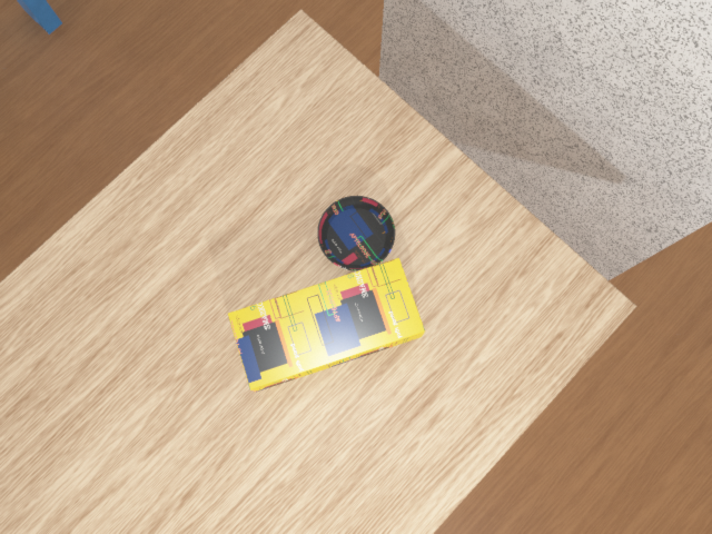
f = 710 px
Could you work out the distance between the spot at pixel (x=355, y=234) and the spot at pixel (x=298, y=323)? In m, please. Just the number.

0.156

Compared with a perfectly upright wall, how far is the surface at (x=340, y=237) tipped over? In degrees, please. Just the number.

90

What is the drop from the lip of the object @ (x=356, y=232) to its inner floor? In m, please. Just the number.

0.018

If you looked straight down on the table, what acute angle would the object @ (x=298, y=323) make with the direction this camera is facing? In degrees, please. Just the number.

72

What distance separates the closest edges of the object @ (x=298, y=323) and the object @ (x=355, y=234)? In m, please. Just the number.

0.005

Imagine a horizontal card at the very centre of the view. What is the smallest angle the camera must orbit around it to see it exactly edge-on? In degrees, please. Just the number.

77

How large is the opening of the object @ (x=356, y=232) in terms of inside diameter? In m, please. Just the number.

0.100

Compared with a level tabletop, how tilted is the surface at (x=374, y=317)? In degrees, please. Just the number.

0

